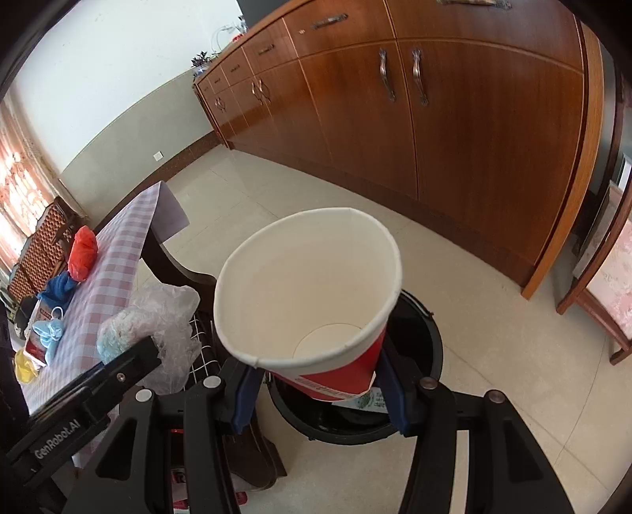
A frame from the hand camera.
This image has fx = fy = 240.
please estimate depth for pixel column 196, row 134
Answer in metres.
Depth: 2.03 m.
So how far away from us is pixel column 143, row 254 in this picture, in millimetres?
I'd say 414 mm.
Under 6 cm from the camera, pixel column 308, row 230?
No.
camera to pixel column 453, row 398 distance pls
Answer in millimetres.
Estimated at 64 mm.
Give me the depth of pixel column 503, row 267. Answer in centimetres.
51 cm or so.
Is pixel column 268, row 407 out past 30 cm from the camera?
Yes.
